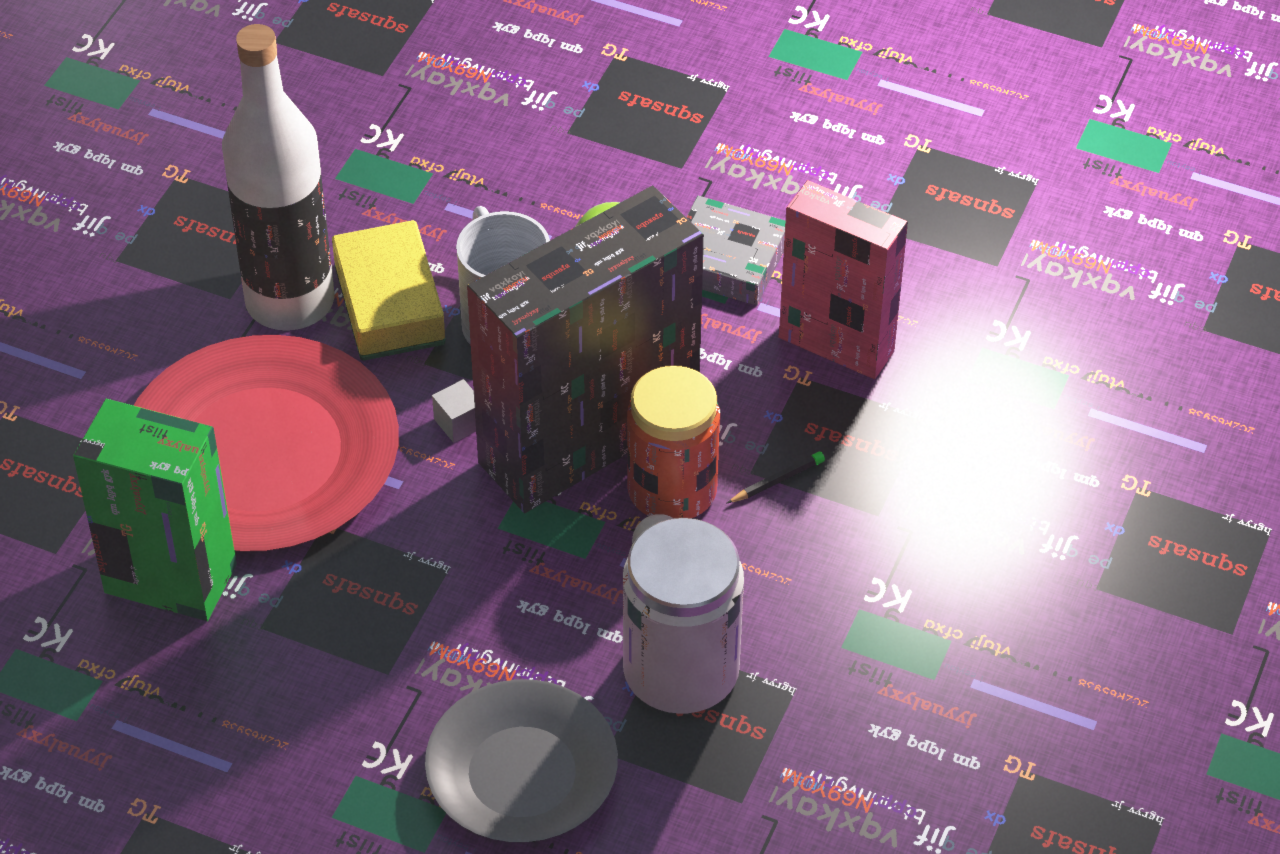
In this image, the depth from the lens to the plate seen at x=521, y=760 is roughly 228 cm.
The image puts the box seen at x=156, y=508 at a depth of 227 cm.
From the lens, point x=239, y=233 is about 248 cm away.
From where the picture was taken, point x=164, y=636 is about 236 cm away.
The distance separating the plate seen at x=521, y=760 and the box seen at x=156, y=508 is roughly 33 cm.
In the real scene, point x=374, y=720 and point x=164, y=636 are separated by 18 cm, point to point.
